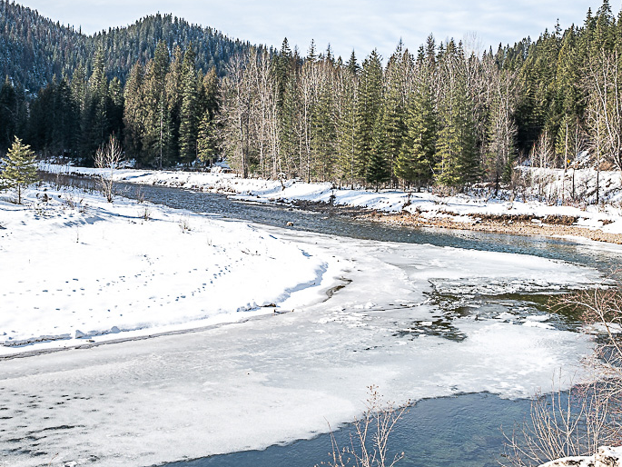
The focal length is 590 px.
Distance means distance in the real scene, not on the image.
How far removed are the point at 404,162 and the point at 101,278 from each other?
40.1m

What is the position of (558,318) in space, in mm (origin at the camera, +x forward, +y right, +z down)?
(15362, 6489, 2209)

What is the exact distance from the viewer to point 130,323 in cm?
1376

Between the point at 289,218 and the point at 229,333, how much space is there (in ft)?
84.4

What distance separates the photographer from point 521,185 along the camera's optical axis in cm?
5351

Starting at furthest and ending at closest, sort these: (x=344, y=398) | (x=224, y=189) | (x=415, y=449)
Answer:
(x=224, y=189) > (x=344, y=398) > (x=415, y=449)

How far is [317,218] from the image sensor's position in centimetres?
4018

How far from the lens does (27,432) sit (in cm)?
825

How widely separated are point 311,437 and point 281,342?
4501 millimetres

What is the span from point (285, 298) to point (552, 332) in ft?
23.3

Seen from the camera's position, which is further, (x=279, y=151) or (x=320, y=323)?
(x=279, y=151)

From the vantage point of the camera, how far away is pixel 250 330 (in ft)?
45.7

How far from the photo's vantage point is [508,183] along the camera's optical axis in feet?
183

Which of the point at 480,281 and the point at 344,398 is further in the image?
the point at 480,281

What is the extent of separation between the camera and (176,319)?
568 inches

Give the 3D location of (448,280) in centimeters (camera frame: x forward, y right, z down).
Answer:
(2047, 478, 161)

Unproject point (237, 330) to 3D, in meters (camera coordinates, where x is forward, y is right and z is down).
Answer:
(13.90, -1.70, 2.24)

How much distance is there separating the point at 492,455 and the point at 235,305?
355 inches

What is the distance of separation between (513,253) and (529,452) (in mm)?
20290

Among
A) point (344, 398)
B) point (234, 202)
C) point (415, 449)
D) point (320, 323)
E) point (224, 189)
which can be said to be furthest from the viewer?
point (224, 189)

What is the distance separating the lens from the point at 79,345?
1235 cm

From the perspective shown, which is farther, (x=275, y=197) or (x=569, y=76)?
(x=569, y=76)

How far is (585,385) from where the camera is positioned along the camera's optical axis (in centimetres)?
1006
